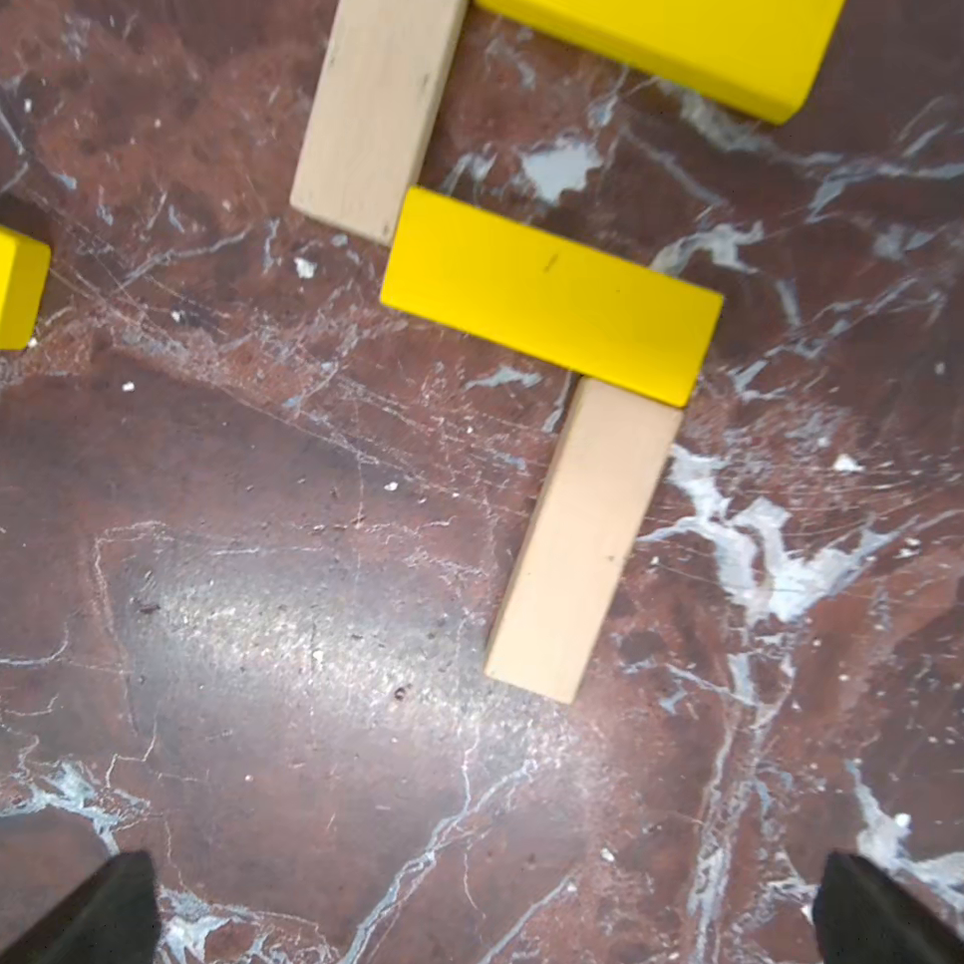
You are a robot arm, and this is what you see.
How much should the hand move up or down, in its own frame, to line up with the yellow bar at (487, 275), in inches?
Move 2 in up.
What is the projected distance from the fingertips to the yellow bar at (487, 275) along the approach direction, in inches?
5 in in the pointing direction.
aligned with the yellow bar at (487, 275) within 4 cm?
no
